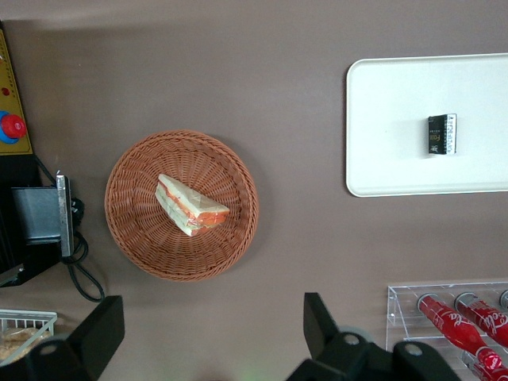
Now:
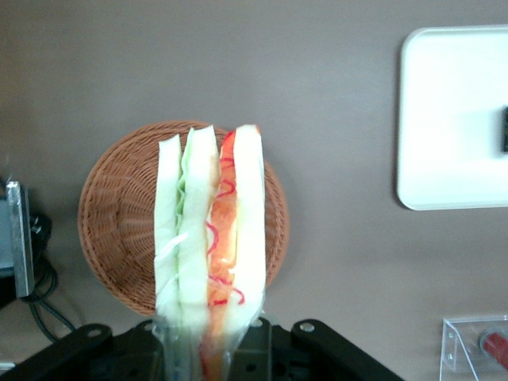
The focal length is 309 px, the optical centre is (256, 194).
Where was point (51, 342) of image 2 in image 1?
[84, 298]
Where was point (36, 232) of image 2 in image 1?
[74, 211]
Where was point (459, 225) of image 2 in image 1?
[398, 209]
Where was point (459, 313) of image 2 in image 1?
[400, 280]
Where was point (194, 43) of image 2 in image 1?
[190, 71]
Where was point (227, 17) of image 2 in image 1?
[214, 52]
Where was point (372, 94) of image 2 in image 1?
[325, 107]
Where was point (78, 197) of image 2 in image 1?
[104, 185]
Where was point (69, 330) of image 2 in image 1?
[97, 288]
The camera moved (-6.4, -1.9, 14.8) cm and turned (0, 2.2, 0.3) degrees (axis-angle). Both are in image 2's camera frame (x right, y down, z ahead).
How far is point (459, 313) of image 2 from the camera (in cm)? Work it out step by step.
In image 1: (400, 280)
Lens distortion: small
Without the rotation = (400, 280) rotated by (0, -2.2, -0.3) degrees = (386, 278)
Disparity in x = 386 - 459 = -73 px
Pixels from centre = 386 - 256 = 130 px
Depth = (focal length * move right - pixels from centre * move ahead) / disparity = (309 * (-6.4) - 130 * 14.8) / (-73) = (-1977.6 - 1924) / (-73) = -3901.6 / (-73) = 53.4 cm
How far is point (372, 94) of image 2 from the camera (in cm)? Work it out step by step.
In image 1: (325, 107)
Lens distortion: small
Without the rotation = (325, 107) rotated by (0, -2.2, -0.3) degrees = (312, 107)
Disparity in x = 312 - 372 = -60 px
Pixels from centre = 312 - 256 = 56 px
Depth = (focal length * move right - pixels from centre * move ahead) / disparity = (309 * (-6.4) - 56 * 14.8) / (-60) = (-1977.6 - 828.8) / (-60) = -2806.4 / (-60) = 46.8 cm
